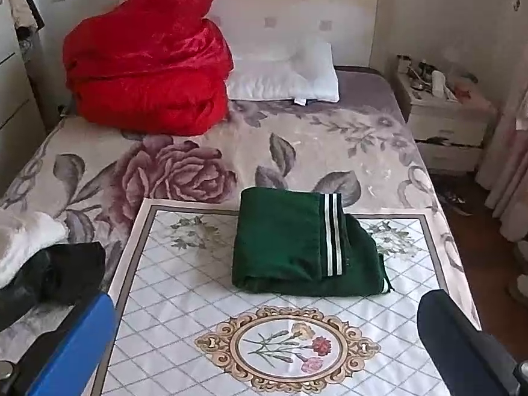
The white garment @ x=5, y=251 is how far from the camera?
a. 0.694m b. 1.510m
a. 0.694m
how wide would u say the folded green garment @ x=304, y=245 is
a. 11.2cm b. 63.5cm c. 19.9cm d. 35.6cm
d. 35.6cm
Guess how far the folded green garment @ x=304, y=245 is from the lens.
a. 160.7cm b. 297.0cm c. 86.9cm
c. 86.9cm
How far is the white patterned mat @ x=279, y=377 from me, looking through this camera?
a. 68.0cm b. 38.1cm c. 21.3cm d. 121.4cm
a. 68.0cm
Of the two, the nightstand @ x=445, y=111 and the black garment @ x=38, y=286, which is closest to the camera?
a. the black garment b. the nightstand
a. the black garment
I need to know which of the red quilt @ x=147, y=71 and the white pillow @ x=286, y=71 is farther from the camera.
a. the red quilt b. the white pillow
b. the white pillow
